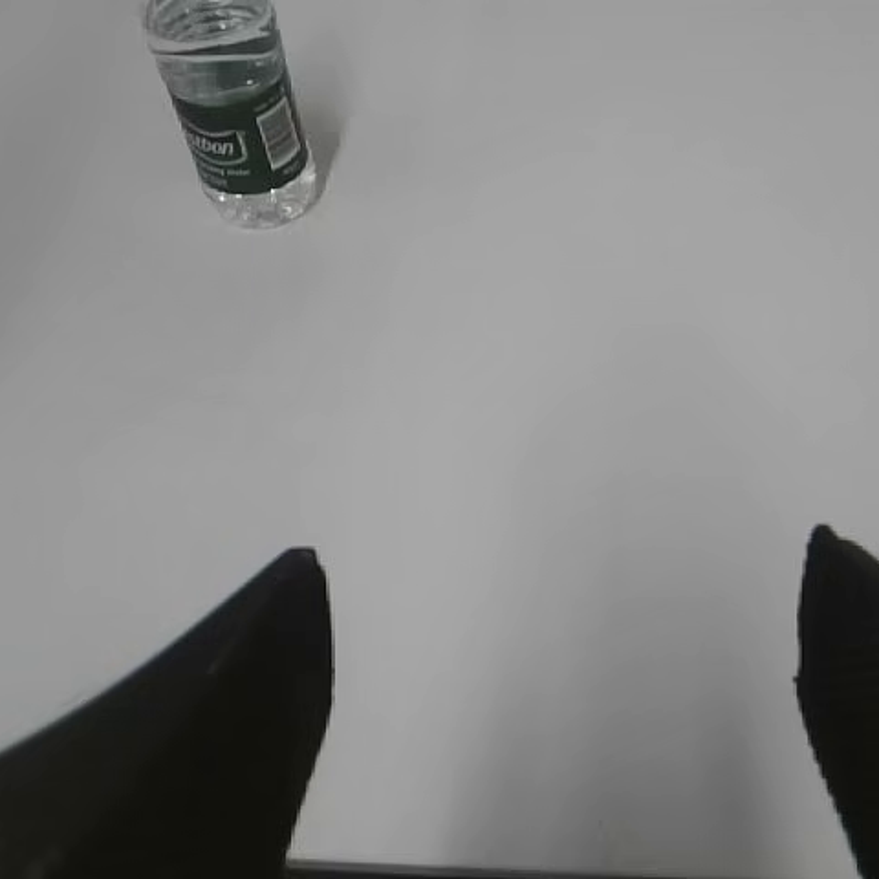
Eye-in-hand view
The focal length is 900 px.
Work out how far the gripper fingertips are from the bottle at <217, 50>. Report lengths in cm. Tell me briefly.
The distance from the fingertips to the bottle at <217, 50> is 38.2 cm.
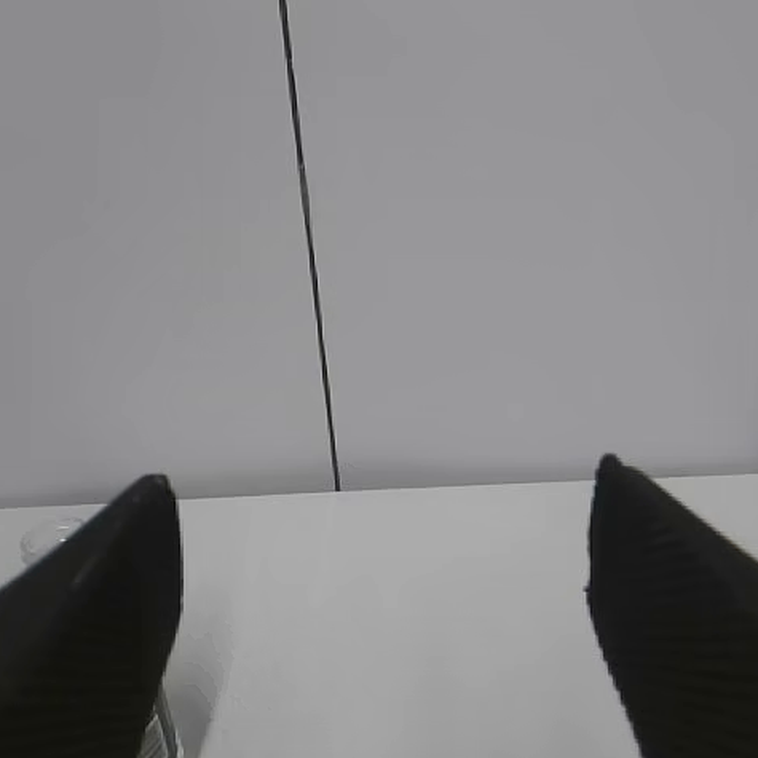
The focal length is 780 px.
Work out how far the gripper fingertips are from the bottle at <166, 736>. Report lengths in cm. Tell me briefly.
The distance from the fingertips to the bottle at <166, 736> is 33.6 cm.
